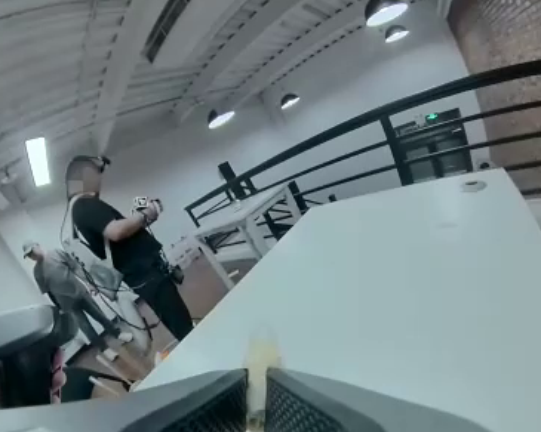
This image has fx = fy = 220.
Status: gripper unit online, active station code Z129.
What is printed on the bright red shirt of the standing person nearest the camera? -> The shirt is black, not red.
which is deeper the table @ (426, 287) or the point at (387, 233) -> Between the table @ (426, 287) and the point at (387, 233), the more distant from the lens is the point at (387, 233).
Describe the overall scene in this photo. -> A tilted view shows an indoor space with a pale ceiling, hanging lamps and a dark railing. A large white surface fills much of the foreground, with dark gripper jaws at the bottom edge. Two people wearing caps are on the left, one of them standing with a device on the hand.
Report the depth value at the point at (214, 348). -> The distance between the lens and the point at (214, 348) is 0.34 m.
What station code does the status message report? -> Z129
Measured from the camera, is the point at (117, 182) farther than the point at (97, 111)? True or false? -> True.
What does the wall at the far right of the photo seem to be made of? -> Brick
